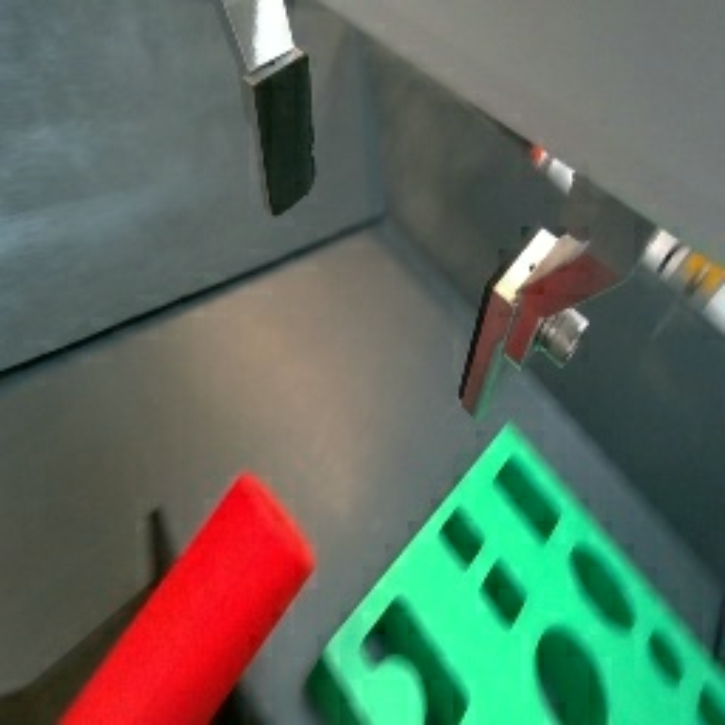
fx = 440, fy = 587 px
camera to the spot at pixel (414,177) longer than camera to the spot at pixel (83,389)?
Yes.

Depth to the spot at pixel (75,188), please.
35.6 centimetres.

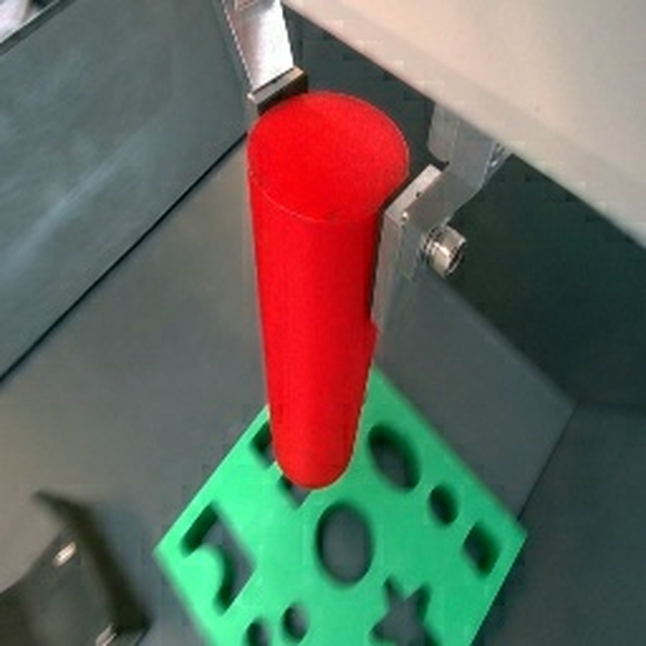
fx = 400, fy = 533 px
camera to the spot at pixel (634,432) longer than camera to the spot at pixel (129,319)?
No.

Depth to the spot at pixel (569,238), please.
34.5 centimetres.

